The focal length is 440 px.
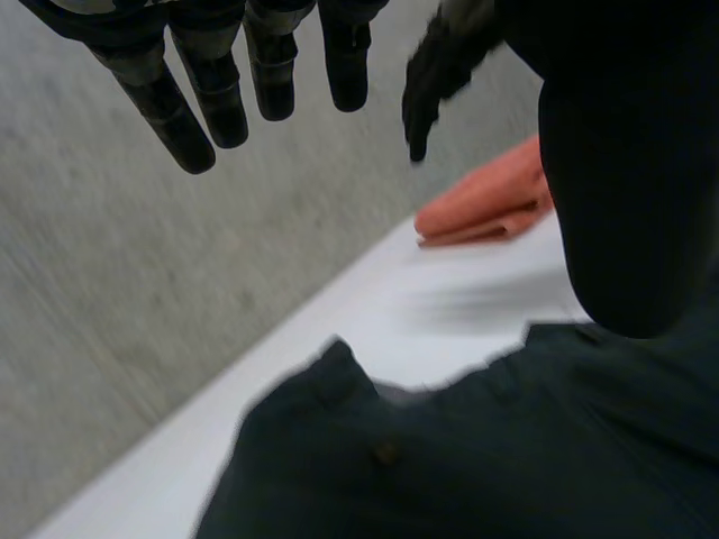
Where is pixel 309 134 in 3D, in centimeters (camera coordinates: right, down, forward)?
(-9.6, -26.3, 83.3)

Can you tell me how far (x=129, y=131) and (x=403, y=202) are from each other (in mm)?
547

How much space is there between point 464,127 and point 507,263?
0.704 meters

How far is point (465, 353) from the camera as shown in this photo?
388 millimetres

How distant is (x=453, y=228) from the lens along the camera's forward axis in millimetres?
624

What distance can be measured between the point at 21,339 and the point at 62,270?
3.81 inches

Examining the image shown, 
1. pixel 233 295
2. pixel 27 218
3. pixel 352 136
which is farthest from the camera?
pixel 352 136

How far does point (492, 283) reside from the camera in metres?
0.475

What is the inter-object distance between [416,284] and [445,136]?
23.43 inches

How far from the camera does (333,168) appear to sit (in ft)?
2.817

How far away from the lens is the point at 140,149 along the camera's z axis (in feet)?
2.118

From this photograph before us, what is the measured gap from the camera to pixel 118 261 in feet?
2.018

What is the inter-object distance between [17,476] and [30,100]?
472mm

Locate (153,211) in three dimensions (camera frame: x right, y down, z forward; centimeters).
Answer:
(-30.6, -9.1, 64.9)

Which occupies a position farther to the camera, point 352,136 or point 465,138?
point 465,138

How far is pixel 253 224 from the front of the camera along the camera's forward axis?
29.36 inches

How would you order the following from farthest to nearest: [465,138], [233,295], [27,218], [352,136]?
1. [465,138]
2. [352,136]
3. [233,295]
4. [27,218]

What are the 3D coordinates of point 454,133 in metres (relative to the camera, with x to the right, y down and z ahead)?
(0.229, -0.342, 1.073)

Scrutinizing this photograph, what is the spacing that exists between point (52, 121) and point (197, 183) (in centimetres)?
19.9

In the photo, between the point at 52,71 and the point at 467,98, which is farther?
the point at 467,98

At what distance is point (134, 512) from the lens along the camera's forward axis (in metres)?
0.444

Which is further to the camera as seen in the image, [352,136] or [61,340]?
[352,136]

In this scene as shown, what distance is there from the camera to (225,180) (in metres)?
0.722
